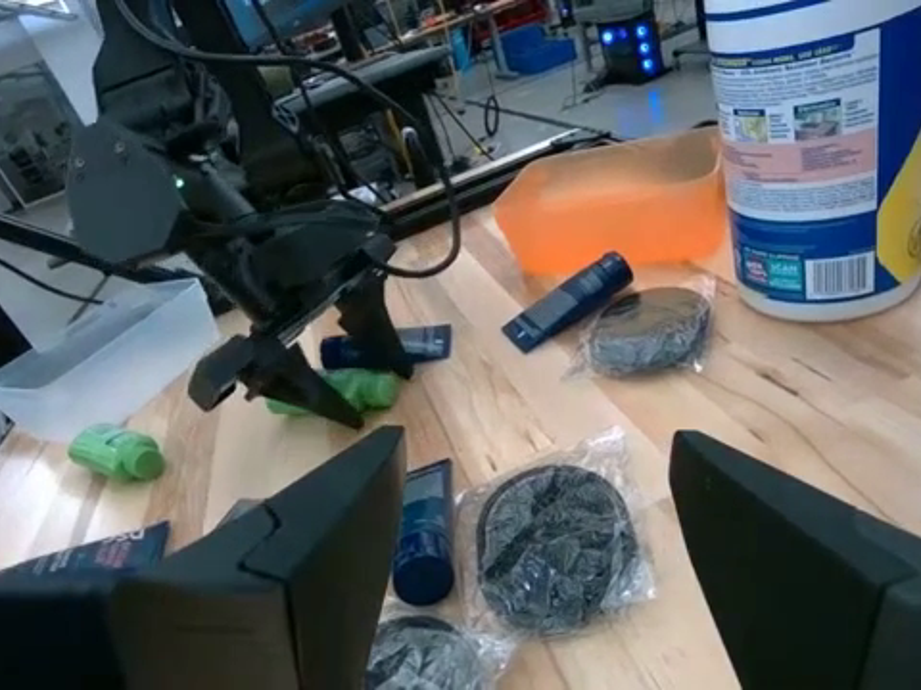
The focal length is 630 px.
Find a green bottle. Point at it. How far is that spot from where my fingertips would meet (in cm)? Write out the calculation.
Where the fingertips would meet: pixel (541, 455), depth ≈ 10.9 cm
Green bottle: pixel (116, 451), depth ≈ 46.1 cm
Ahead = object depth - fingertip depth = 46.1 - 10.9 = 35.2 cm
Right of the fingertips ≈ -28.1 cm
Down from the fingertips ≈ 5.8 cm
Total distance = sqrt(ahead^2 + right^2 + down^2) = sqrt(35.2^2 + (-28.1)^2 + 5.8^2) = 45.4 cm
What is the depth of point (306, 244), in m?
0.389
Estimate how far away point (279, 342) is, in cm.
39.8
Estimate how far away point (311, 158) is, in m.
0.681
